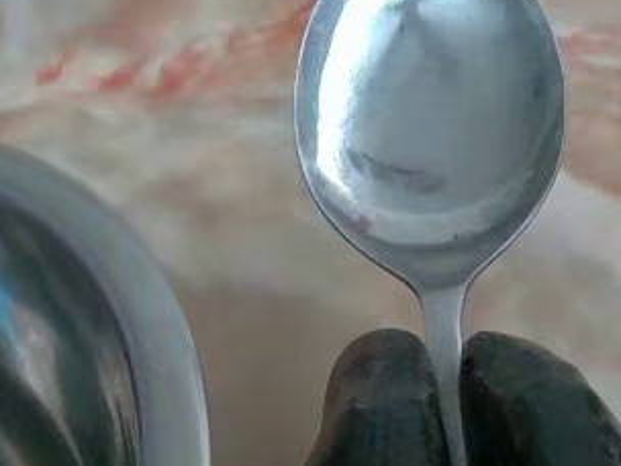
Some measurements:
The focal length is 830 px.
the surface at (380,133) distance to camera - 0.12 m
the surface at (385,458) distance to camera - 0.07 m
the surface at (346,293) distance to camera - 0.17 m
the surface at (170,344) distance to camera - 0.11 m
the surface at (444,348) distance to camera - 0.11 m
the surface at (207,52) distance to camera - 0.26 m
